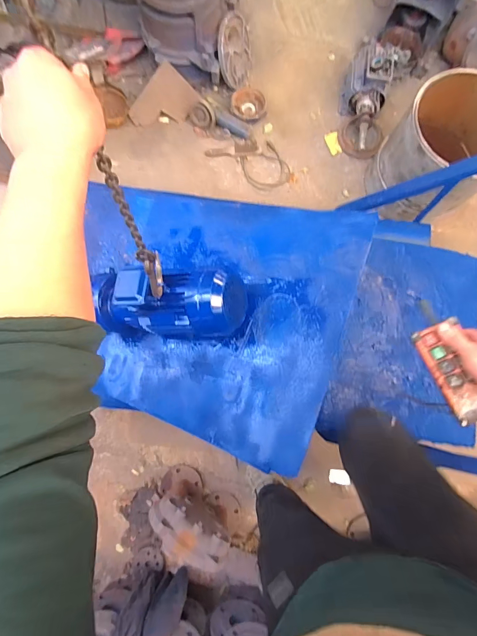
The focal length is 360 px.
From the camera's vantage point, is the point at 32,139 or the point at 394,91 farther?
the point at 394,91

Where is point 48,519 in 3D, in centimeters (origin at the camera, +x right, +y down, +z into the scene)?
(-11.0, 11.6, 20.6)

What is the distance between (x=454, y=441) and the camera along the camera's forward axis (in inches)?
47.34

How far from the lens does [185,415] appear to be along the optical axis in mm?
1031

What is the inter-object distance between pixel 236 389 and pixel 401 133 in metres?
1.067

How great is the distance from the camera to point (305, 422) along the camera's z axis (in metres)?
0.842

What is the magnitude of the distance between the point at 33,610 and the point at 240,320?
86.0 centimetres

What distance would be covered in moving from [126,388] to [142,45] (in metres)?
1.503

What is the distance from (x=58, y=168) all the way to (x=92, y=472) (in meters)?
1.296

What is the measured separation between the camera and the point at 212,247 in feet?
3.817

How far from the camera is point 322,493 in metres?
1.365

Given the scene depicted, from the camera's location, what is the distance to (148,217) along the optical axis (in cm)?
132.6

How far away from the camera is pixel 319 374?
867 millimetres

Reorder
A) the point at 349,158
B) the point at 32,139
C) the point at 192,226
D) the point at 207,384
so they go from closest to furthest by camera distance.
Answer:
the point at 32,139
the point at 207,384
the point at 192,226
the point at 349,158

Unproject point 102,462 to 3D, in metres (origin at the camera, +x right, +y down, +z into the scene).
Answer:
(-0.513, 0.542, 1.340)

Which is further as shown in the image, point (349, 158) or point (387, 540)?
point (349, 158)

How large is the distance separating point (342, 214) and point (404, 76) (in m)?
1.139

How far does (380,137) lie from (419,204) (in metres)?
0.418

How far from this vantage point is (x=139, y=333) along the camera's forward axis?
46.68 inches

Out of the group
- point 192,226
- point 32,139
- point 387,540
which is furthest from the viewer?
point 192,226

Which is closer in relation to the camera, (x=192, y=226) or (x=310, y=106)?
(x=192, y=226)

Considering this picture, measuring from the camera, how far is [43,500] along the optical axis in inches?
8.28

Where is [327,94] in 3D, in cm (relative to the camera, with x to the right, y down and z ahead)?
(41.3, -103.2, 164.2)
